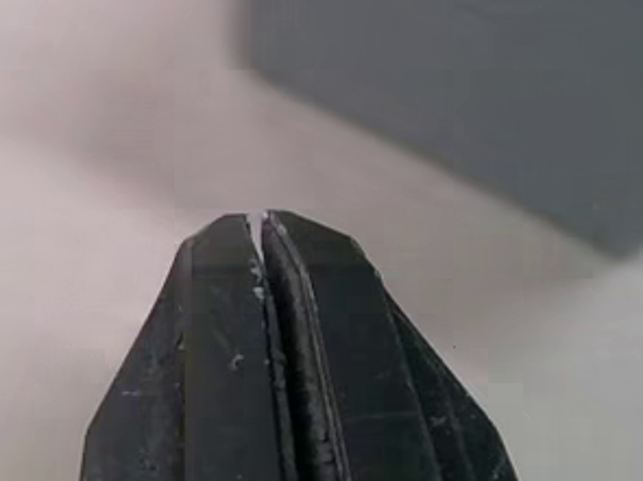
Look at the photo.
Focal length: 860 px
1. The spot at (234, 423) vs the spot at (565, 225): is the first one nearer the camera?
Yes.
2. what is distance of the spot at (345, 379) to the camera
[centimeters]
6.7 cm.
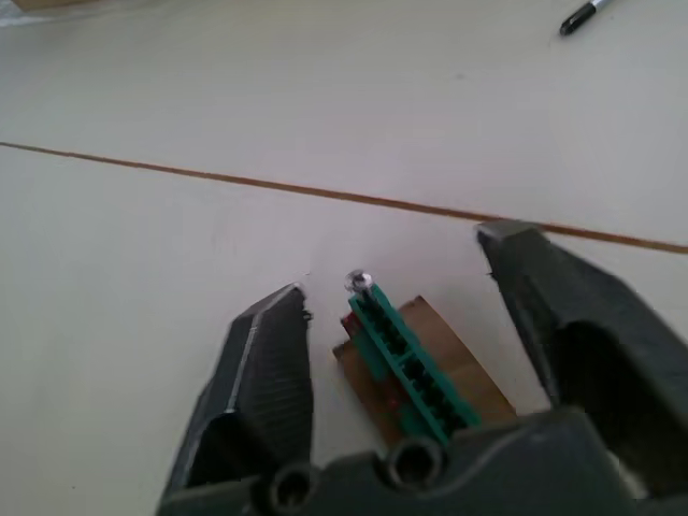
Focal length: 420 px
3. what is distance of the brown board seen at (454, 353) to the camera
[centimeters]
9.9 cm.
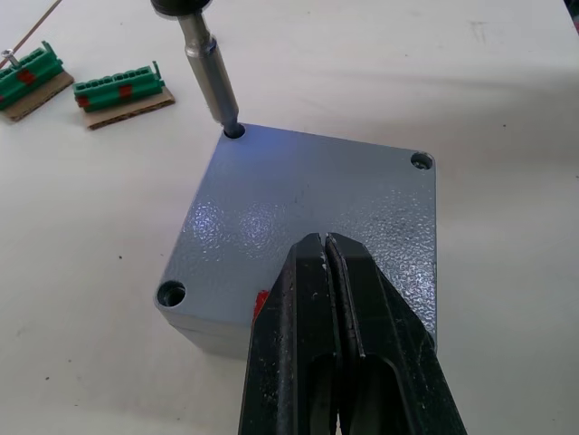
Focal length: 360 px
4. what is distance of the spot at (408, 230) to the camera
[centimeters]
10.8 cm.
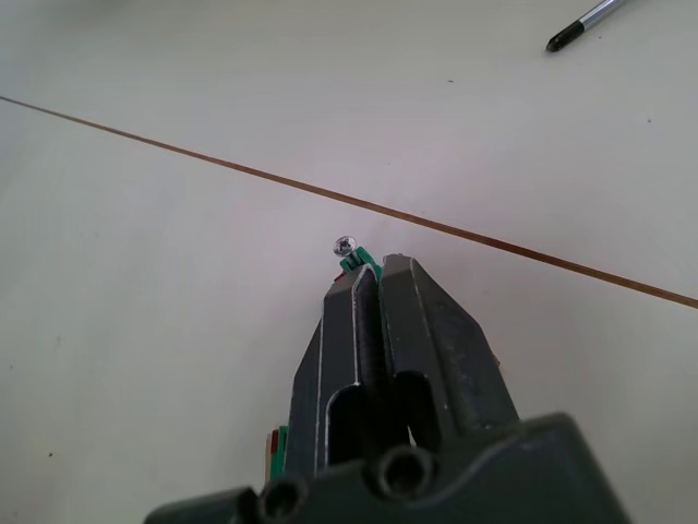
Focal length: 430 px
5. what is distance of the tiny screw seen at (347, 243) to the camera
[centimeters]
12.1 cm.
